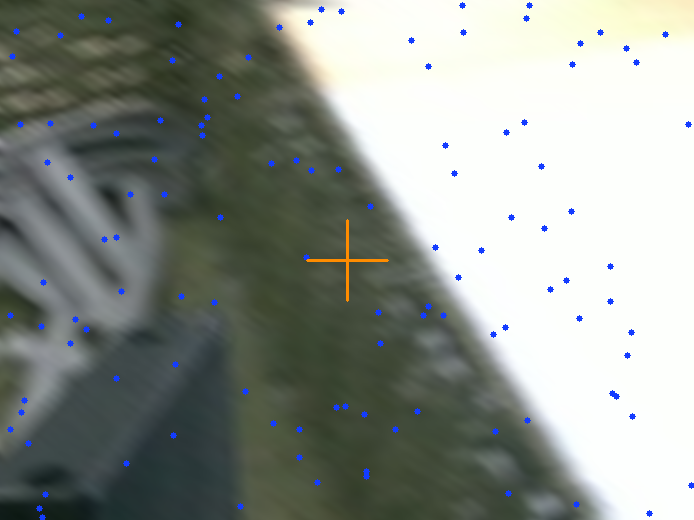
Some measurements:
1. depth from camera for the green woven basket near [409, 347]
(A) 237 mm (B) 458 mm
A
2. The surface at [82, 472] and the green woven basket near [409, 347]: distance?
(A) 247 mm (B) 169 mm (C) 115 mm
B
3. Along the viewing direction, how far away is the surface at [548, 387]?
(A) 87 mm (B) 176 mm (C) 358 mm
C
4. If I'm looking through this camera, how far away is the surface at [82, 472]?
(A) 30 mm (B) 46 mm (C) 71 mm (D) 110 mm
C
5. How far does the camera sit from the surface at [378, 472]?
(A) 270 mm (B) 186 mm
A
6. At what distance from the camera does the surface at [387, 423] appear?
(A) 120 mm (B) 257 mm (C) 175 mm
B
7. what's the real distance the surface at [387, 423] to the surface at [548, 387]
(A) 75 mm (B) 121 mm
B
